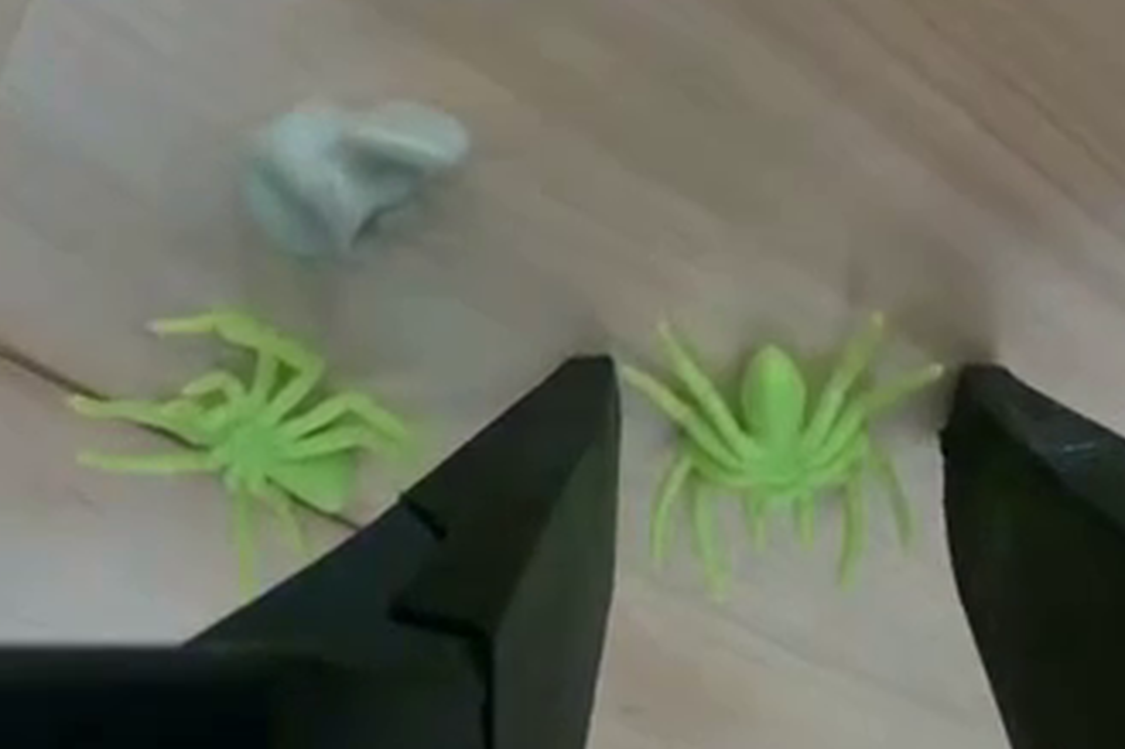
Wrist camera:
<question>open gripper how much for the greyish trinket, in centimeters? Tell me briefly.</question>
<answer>My estimate is 1.1 centimetres.</answer>
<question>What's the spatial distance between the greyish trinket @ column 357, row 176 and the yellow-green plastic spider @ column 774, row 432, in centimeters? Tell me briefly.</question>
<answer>Approximately 4.6 centimetres.</answer>
